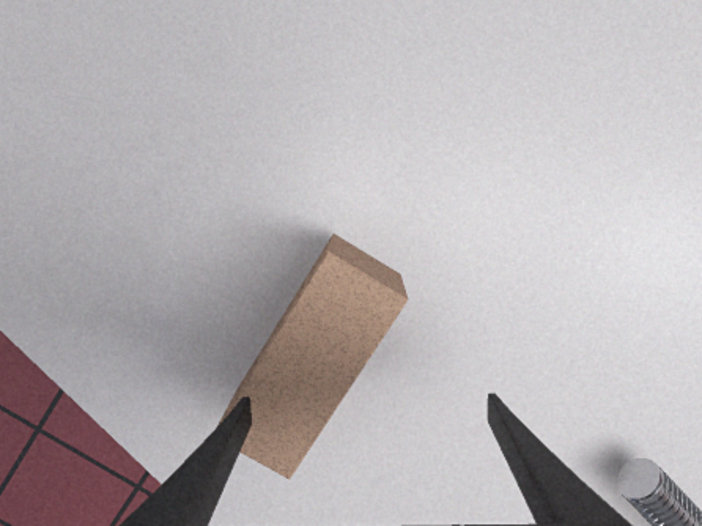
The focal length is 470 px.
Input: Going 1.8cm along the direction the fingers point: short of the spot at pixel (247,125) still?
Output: Yep.
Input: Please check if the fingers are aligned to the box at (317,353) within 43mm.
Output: Yep.
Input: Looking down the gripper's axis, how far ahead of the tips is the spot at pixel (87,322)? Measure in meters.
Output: About 0.040m.
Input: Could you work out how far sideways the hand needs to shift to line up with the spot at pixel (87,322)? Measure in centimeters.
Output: Left 12.0cm.
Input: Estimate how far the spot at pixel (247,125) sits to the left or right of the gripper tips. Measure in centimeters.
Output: Left 4.8cm.
